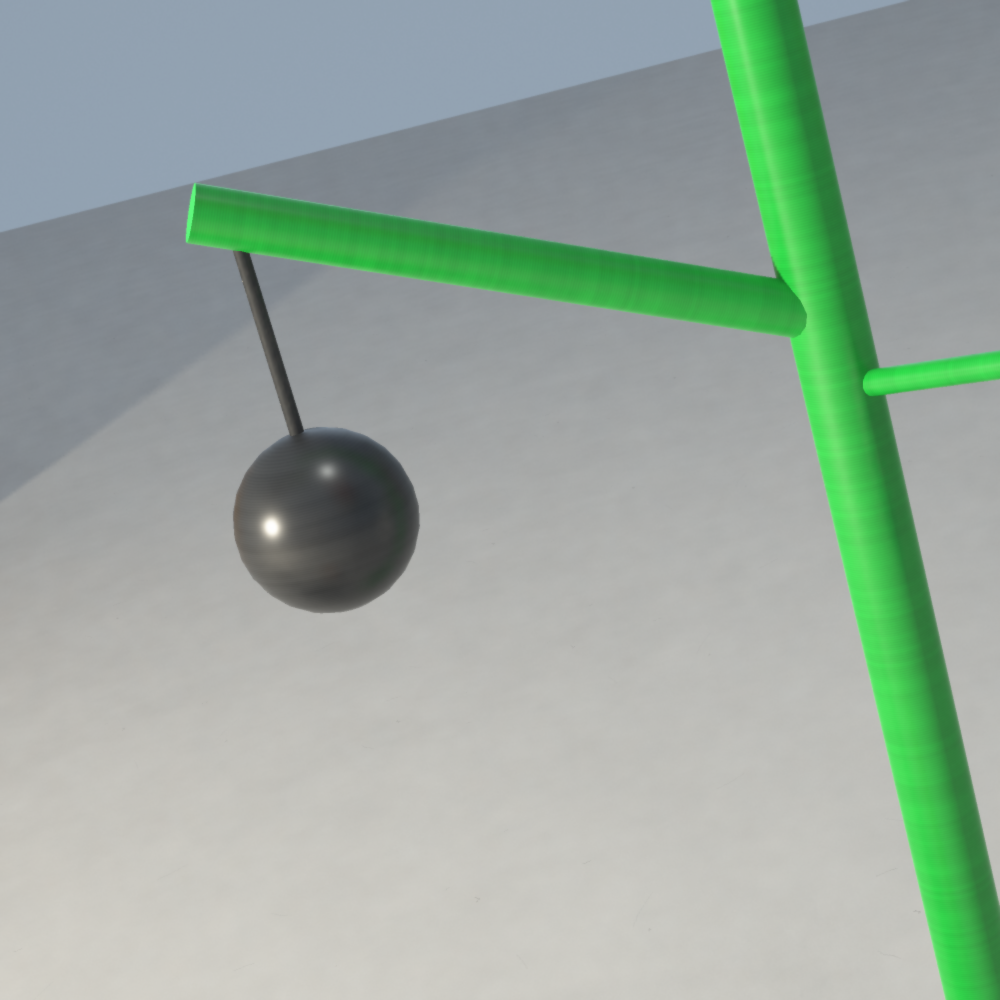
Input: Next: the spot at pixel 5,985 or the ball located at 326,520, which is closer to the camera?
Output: Looking at the spot at pixel 5,985 and the ball located at 326,520, the camera sits closer to the ball located at 326,520.
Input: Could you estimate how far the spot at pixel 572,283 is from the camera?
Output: The spot at pixel 572,283 has a depth from the camera of 18.3 inches.
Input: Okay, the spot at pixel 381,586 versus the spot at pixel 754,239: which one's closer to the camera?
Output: In this photo, of the spot at pixel 381,586 and the spot at pixel 754,239, the one closer to the camera is the spot at pixel 381,586.
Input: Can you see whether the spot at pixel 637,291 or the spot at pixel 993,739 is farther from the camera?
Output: Between the spot at pixel 637,291 and the spot at pixel 993,739, the object deeper in the scene is the spot at pixel 993,739.
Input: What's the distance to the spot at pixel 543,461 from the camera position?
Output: The image puts the spot at pixel 543,461 at a depth of 66.7 inches.
